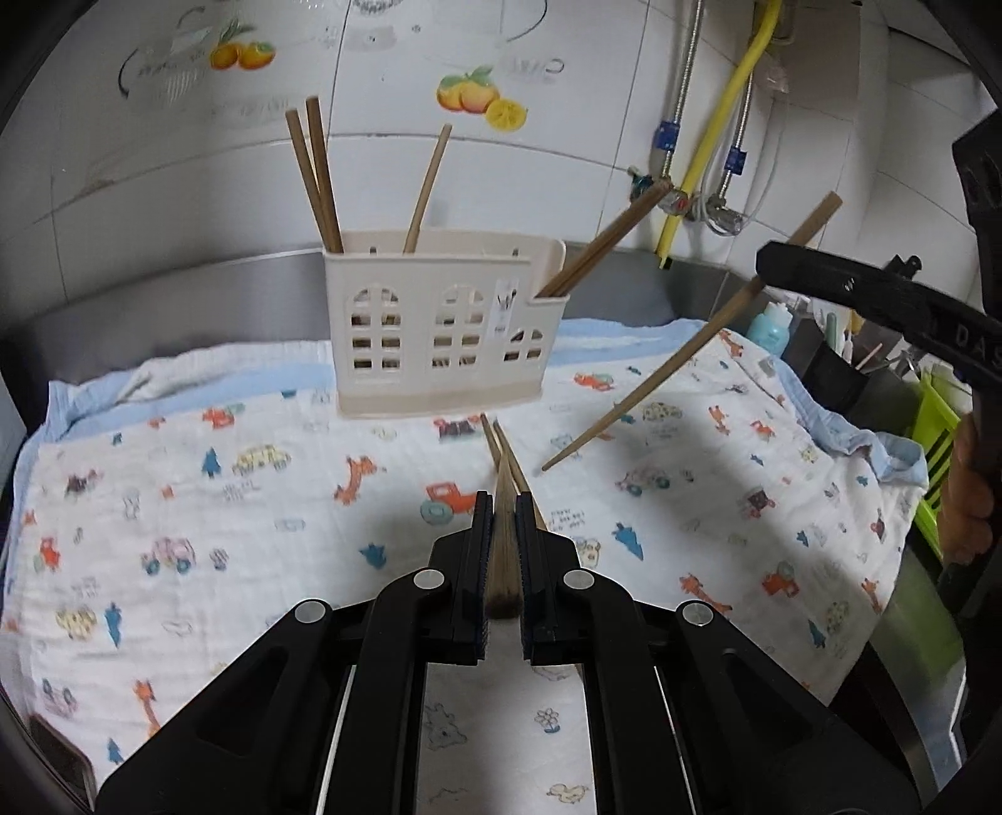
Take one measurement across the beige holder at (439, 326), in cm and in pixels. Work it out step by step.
Physical size ≈ 15.4 cm
Edge pixels: (443, 229), (450, 409)
Size in pixels = √((450 − 443)² + (409 − 229)²) = 180 px
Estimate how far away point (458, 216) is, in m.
0.376
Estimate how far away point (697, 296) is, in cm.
58.9
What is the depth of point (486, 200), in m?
0.376
